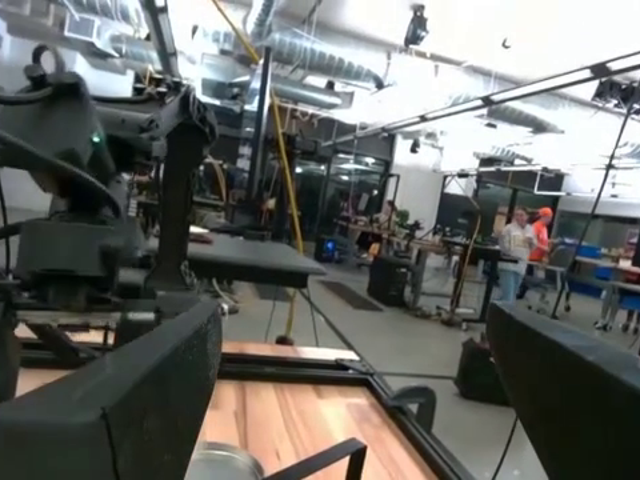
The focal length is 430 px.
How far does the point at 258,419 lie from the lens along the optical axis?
61.3cm

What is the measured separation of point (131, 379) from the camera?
0.065m

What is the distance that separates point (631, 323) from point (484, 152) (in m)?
2.365

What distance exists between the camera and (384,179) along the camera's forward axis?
16.160 feet

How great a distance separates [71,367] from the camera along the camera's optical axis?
2.165 ft

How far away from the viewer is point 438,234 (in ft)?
14.885

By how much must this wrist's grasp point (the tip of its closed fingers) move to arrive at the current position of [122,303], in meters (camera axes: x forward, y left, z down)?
(0.217, 0.160, 0.029)

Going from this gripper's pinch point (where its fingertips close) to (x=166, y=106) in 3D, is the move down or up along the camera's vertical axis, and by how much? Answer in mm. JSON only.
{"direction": "up", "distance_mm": 163}

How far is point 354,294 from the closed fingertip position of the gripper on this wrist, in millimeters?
4733

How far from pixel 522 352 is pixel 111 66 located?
5325 millimetres

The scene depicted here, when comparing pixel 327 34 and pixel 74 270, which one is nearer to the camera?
pixel 74 270

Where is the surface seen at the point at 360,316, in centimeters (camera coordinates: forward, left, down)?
(393.5, -37.0, 69.6)

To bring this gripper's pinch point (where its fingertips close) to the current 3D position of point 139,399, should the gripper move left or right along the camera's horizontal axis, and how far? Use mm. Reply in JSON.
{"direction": "left", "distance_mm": 38}

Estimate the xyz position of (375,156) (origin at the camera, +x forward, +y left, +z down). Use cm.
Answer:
(501.6, -64.0, -96.2)

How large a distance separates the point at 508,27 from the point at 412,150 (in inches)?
63.34

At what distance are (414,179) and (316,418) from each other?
4.547m

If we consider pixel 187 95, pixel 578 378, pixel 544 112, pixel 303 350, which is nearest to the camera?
pixel 578 378

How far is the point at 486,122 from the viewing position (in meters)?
4.721

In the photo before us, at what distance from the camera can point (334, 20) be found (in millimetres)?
3886

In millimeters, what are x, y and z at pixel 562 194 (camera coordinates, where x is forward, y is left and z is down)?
(4574, -2571, -488)

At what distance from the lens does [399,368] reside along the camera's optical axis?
2.901 metres

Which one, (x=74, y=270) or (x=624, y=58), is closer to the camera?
(x=74, y=270)

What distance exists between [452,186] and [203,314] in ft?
16.491

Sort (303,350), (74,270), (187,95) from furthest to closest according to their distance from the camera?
(303,350) > (187,95) > (74,270)

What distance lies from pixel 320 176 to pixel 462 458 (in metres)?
3.637

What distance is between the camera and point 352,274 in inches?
208.36

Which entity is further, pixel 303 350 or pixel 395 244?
pixel 395 244
